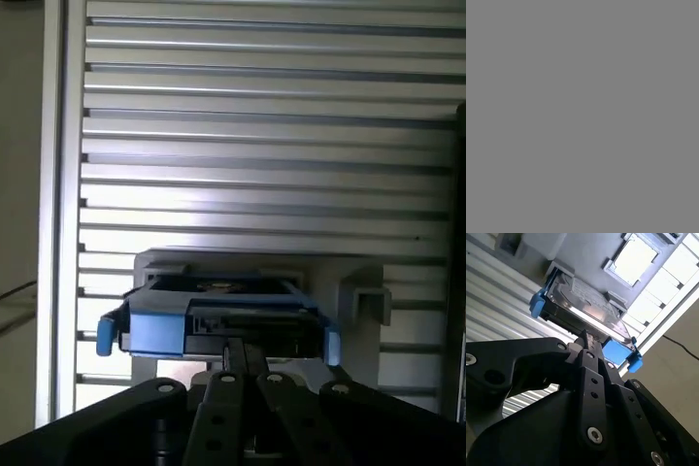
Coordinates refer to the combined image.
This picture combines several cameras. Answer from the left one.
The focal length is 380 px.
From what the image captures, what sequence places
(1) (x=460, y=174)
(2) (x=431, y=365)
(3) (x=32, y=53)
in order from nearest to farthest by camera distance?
(1) (x=460, y=174) < (2) (x=431, y=365) < (3) (x=32, y=53)

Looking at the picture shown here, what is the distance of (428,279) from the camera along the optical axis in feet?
1.118

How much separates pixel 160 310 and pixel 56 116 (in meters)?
0.237

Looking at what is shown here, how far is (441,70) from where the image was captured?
1.104 ft

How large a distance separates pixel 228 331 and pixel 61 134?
0.835ft

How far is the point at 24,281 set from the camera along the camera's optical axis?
111.7 centimetres

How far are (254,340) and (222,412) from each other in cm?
9.9

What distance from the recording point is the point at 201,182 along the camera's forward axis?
13.17 inches

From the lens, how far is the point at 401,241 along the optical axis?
339mm

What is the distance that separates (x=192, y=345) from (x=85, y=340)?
19.8 cm

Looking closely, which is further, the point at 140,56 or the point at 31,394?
the point at 31,394

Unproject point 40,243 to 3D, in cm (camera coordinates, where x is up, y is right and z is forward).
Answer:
(-0.9, -17.1, 33.0)

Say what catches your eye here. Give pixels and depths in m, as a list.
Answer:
- table (241, 115): 0.333 m

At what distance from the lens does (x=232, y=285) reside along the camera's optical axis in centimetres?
26.6

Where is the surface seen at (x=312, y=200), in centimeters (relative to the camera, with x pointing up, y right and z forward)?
(2.8, 6.9, 33.6)

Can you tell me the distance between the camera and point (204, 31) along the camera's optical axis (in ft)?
1.086

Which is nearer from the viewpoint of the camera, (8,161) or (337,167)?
(337,167)

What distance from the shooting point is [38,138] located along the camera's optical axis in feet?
3.653
